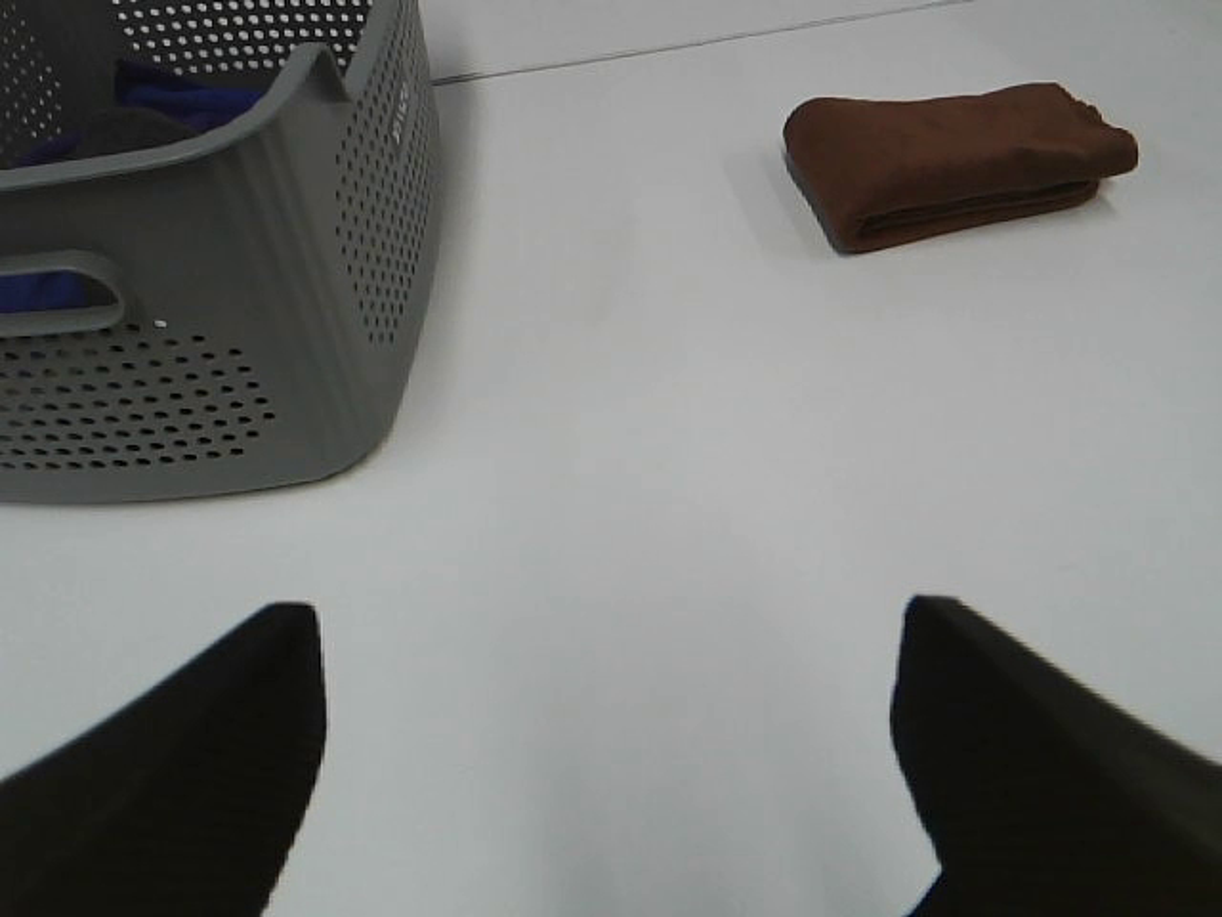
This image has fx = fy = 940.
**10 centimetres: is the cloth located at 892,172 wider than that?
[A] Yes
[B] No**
[B]

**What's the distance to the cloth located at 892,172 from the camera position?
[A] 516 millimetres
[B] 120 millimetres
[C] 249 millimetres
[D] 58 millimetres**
[A]

